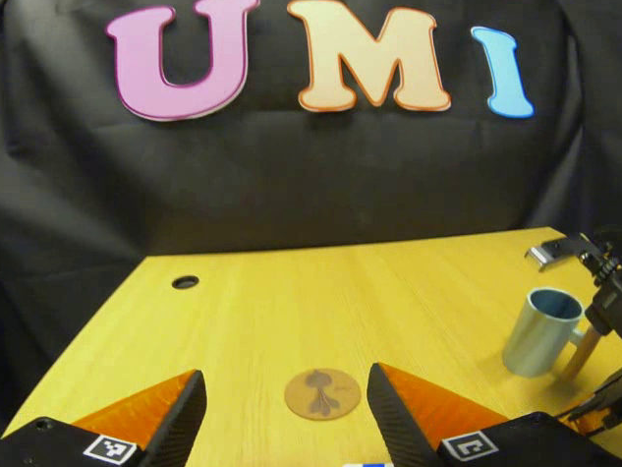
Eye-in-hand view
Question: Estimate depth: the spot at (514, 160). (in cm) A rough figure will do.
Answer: 69

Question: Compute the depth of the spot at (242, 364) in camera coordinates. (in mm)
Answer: 343

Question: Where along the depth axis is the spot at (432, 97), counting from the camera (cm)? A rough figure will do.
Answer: 60

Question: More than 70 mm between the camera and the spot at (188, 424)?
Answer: yes

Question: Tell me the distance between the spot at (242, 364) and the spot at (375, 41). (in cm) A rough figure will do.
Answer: 70

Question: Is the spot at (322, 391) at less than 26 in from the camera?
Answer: yes

